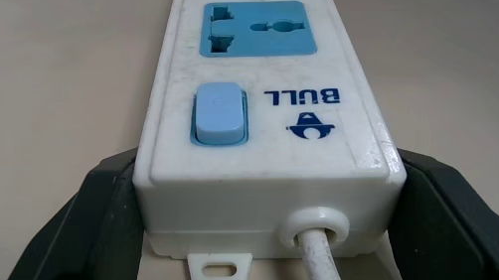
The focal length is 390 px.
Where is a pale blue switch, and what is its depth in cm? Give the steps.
Location: (220, 112)
Opposite edges: (192, 114), (247, 114)
Apparent span = 247 − 192 = 55 px
Actual span ≈ 1.2 cm
Depth = focal length × actual span / apparent span = 390 × 1.2 / 55 = 8.5 cm
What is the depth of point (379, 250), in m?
0.10
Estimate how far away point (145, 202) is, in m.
0.08
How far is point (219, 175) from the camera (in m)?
0.08
